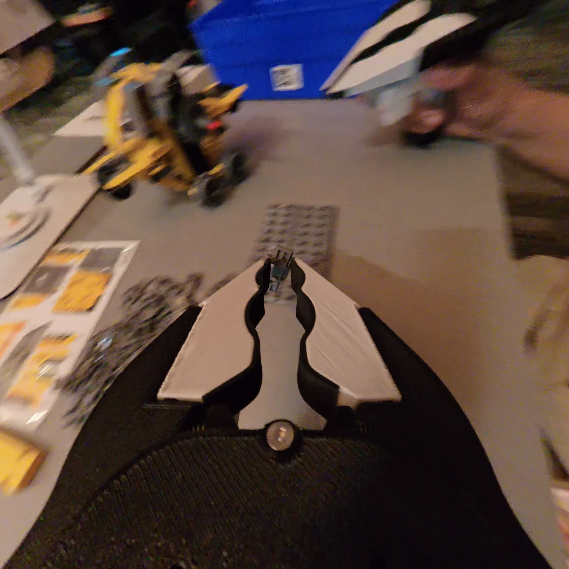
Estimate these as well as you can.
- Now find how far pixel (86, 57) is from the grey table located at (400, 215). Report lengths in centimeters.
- 261.4 centimeters
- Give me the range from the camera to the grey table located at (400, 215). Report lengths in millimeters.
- 243 millimeters
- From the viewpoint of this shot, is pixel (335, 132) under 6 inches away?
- nope
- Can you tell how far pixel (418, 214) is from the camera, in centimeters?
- 24.0 centimeters
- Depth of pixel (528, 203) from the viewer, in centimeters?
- 109.1 centimeters
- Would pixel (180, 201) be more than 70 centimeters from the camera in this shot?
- nope
